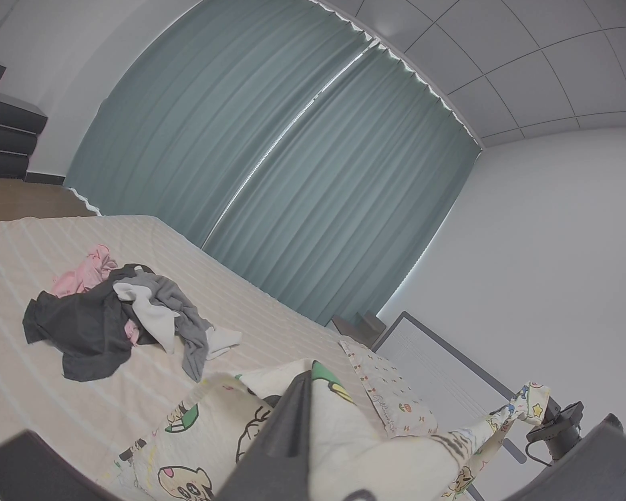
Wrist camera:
> From the camera's viewpoint, is the point at (x=398, y=301) closer in than the point at (x=151, y=345)? Format: JSON
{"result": false}
> Along the viewing direction, how far away is the point at (x=346, y=248) in metres? Format: JSON
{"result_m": 1.75}
> What's the z-distance of the point at (x=476, y=379) from the camera in metres? Format: JSON
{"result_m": 0.78}
> Find the depth of the point at (x=384, y=362). Use metres. Format: JSON
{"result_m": 1.22}
